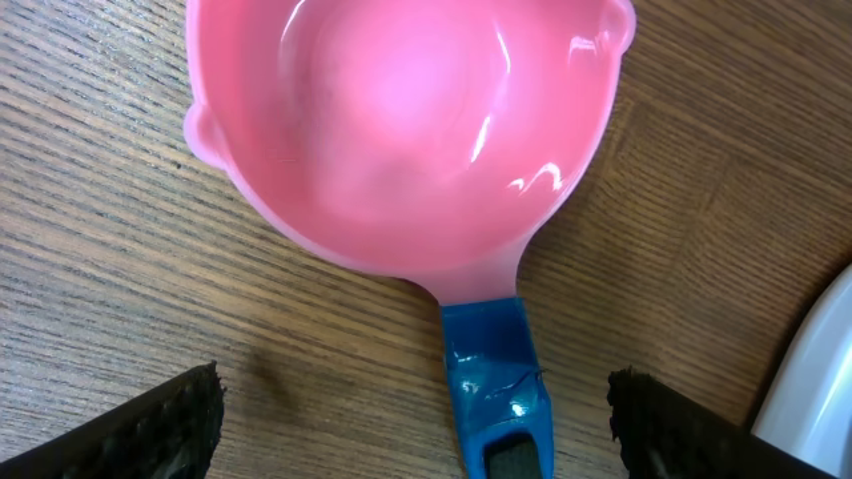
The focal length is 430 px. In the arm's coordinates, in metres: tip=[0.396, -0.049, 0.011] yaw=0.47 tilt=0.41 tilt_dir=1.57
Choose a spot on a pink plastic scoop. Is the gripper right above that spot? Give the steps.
Pink plastic scoop: at (397, 117)
Spot straight below the gripper: (407, 358)
Error right in the image ≈ -0.004 m
Error up in the image ≈ 0.061 m
Image right, in the arm's axes = (cos(yaw), sin(yaw)) = (cos(0.47), sin(0.47)) = (0.892, 0.453)
Image up, in the arm's axes = (-sin(yaw), cos(yaw)) = (-0.453, 0.892)
Move = error right × image right + error up × image up = -0.004 × (0.892, 0.453) + 0.061 × (-0.453, 0.892) = (-0.031, 0.053) m
New position = tip + move = (0.396, -0.049) + (-0.031, 0.053) = (0.365, 0.004) m
Distance to move = √((-0.031)² + 0.053²) = 0.061 m
Lined up (within 0.02 m)? 0.061 ≥ 0.02, so no
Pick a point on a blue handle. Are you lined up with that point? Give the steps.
Blue handle: at (501, 401)
Spot straight below the gripper: (407, 358)
Error right in the image ≈ 0.018 m
Error up in the image ≈ -0.004 m
Image right, in the arm's axes = (cos(yaw), sin(yaw)) = (cos(0.47), sin(0.47)) = (0.892, 0.453)
Image up, in the arm's axes = (-sin(yaw), cos(yaw)) = (-0.453, 0.892)
Move = error right × image right + error up × image up = 0.018 × (0.892, 0.453) + (-0.004) × (-0.453, 0.892) = (0.018, 0.005) m
New position = tip + move = (0.396, -0.049) + (0.018, 0.005) = (0.414, -0.044) m
Distance to move = √(0.018² + 0.005²) = 0.019 m
Lined up (within 0.02 m)? 0.019 < 0.02, so yes
